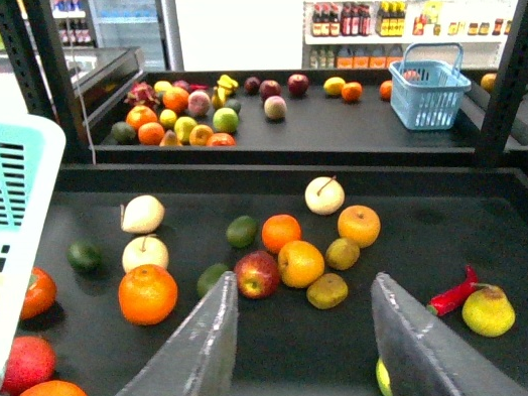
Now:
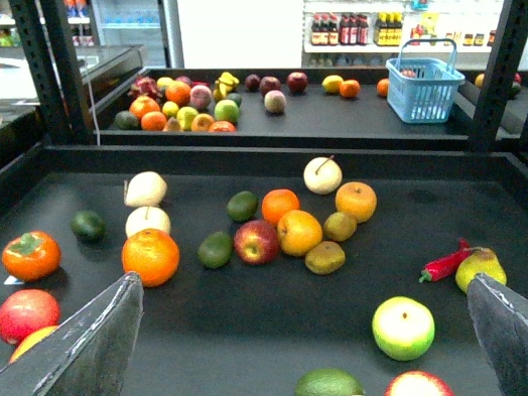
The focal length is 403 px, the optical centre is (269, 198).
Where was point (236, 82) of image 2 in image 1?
[235, 85]
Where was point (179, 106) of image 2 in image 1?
[177, 115]
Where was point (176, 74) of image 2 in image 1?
[174, 77]
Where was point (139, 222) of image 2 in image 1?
[136, 254]
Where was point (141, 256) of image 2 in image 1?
[138, 297]
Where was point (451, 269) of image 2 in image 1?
[457, 304]
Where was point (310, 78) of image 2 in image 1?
[311, 79]
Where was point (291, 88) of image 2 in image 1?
[292, 91]
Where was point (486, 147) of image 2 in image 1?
[493, 162]
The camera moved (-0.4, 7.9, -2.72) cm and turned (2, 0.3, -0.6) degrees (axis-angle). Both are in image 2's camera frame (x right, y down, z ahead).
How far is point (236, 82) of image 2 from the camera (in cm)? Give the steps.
In image 1: (235, 85)
Lens distortion: small
Corrected for the turn = (235, 85) rotated by (-2, -0.3, 0.6) degrees = (234, 100)
Shift in y = 100 − 82 = 18 px
Pixels from centre = 100 − 198 = -98 px
Depth = (focal length × move down − pixels from centre × move ahead) / shift = (403 × 7.9 − (-98) × (-2.72)) / 18 = (3183.7 − 266.56) / 18 = 2917.14 / 18 = 162.1 cm
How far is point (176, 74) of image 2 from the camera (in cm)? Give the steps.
In image 1: (174, 77)
Lens distortion: small
Corrected for the turn = (174, 77) rotated by (-2, -0.3, 0.6) degrees = (174, 91)
Shift in y = 91 − 74 = 17 px
Pixels from centre = 91 − 198 = -107 px
Depth = (focal length × move down − pixels from centre × move ahead) / shift = (403 × 7.9 − (-107) × (-2.72)) / 17 = (3183.7 − 291.04) / 17 = 2892.66 / 17 = 170.2 cm
